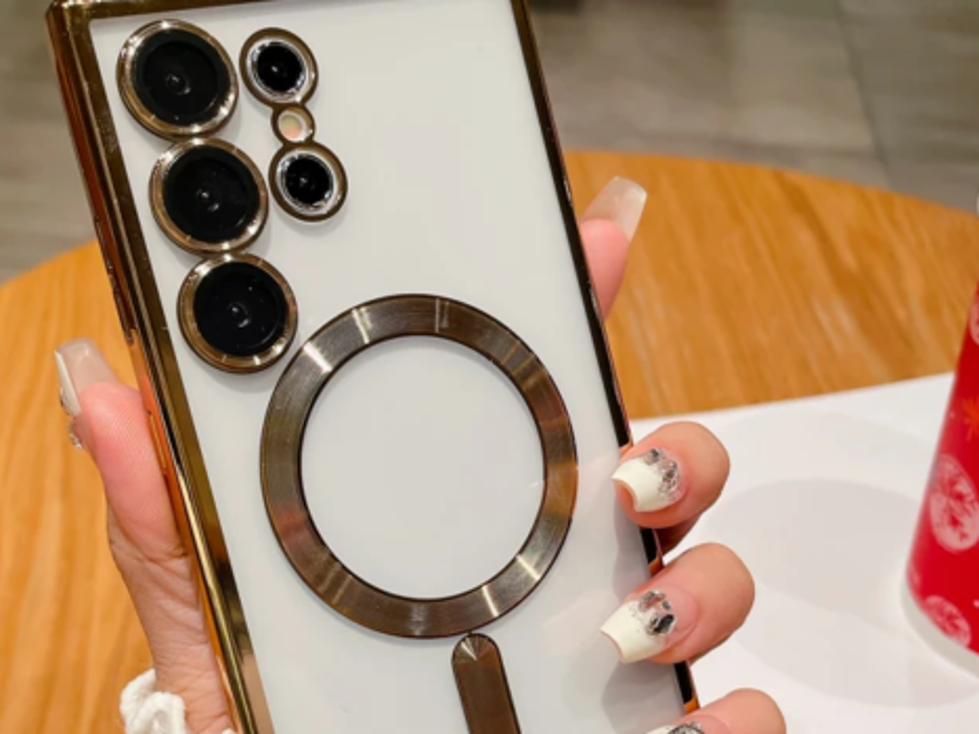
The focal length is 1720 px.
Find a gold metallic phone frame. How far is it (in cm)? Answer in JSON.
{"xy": [198, 485], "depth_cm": 27.3}
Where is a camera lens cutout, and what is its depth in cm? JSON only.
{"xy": [237, 313], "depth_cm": 27.8}
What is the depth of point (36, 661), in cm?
35.5
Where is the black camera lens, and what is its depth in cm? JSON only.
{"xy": [177, 78], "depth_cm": 27.5}
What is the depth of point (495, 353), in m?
0.295
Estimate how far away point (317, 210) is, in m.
0.285
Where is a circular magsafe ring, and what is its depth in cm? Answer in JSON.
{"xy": [290, 464], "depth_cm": 28.1}
